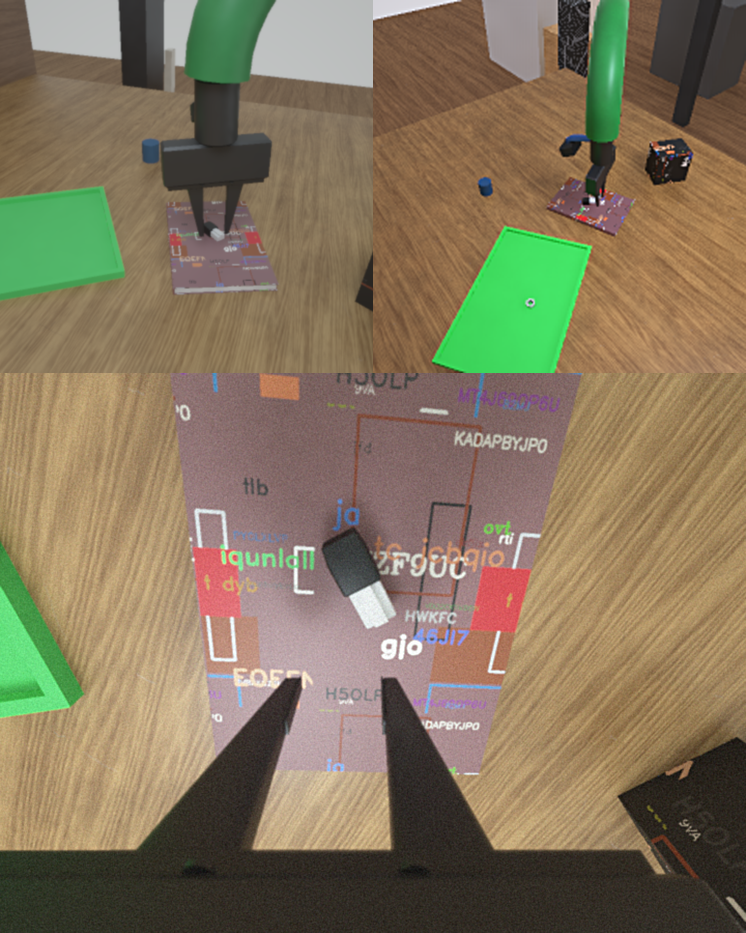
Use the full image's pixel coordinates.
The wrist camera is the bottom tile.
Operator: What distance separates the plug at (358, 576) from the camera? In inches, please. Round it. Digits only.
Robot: 5
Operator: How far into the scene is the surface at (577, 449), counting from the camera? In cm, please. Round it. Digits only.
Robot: 14
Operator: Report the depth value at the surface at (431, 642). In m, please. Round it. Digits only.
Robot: 0.16
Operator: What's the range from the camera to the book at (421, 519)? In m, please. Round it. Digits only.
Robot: 0.14
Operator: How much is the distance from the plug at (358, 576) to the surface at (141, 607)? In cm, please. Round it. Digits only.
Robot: 9
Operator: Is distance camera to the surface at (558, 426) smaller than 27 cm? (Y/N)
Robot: Y
